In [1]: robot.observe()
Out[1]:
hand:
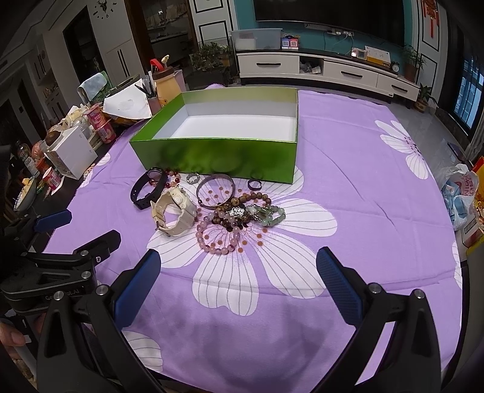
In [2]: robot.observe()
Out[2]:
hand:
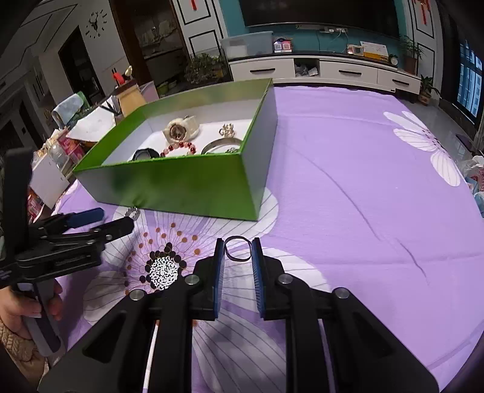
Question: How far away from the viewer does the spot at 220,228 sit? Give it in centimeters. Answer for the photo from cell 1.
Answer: 23.6 cm.

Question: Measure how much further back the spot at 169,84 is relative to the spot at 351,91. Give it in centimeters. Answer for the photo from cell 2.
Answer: 244.9 cm.

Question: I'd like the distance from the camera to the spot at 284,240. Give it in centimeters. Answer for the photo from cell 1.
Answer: 21.3 cm.

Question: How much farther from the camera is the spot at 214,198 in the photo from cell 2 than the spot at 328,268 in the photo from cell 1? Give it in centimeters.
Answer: 6.2 cm.

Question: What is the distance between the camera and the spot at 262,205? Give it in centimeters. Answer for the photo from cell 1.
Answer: 25.0 cm.

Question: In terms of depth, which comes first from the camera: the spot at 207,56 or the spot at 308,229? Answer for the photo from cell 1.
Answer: The spot at 308,229.

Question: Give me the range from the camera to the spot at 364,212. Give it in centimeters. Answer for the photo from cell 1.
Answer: 21.7 cm.

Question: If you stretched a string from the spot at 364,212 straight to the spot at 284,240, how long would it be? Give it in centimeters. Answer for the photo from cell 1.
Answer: 12.4 cm.

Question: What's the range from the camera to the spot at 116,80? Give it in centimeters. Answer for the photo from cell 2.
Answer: 32.3 cm.

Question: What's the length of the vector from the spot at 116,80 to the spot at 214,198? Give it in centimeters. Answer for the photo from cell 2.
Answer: 44.8 cm.

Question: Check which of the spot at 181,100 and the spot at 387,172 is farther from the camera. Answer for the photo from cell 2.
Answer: The spot at 181,100.

